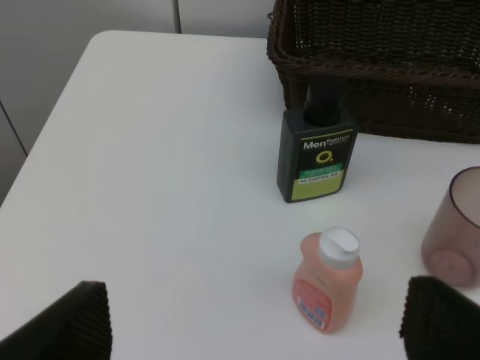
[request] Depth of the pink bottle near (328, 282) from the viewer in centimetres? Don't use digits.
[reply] Thirty-four centimetres.
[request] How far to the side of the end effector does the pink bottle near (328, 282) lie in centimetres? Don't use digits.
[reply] Right by six centimetres.
